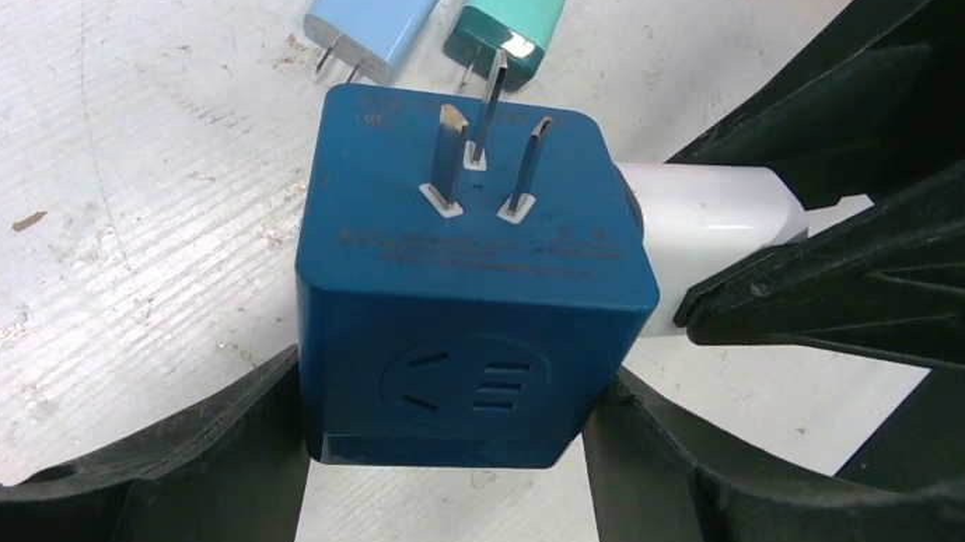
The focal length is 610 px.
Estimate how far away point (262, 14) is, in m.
0.26
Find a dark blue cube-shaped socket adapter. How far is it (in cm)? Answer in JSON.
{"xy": [479, 293], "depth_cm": 9.3}
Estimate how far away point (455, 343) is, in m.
0.10
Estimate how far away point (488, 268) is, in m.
0.10
